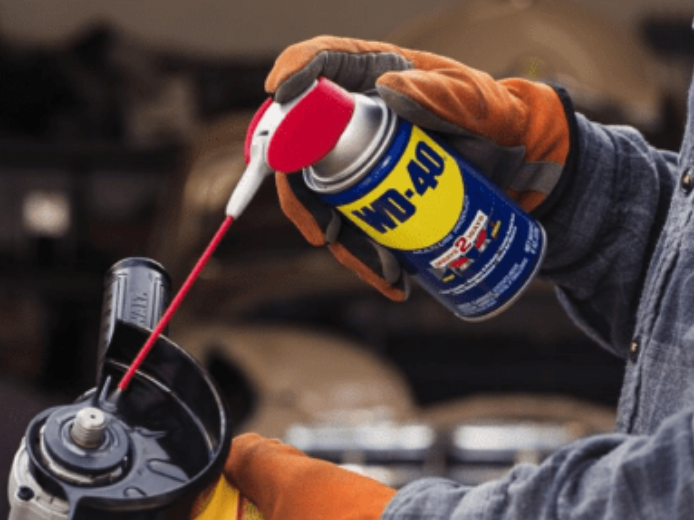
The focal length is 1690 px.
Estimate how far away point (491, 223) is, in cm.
82.7
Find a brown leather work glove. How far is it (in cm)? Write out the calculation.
Location: (439, 105)
Edges: (279, 174), (569, 127)
Size in pixels = √((569 - 279)² + (174 - 127)²) = 294 px
True size ≈ 14.9 cm
Distance = focal length · true size / size in pixels = 1690 · 14.9 / 294 = 85.6 cm
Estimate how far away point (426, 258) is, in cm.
82.4
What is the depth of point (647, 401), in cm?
83.0
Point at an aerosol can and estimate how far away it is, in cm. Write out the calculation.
Location: (399, 196)
Edges: (265, 105), (530, 279)
Size in pixels = √((530 - 265)² + (279 - 105)²) = 317 px
True size ≈ 15.1 cm
Distance = focal length · true size / size in pixels = 1690 · 15.1 / 317 = 80.5 cm
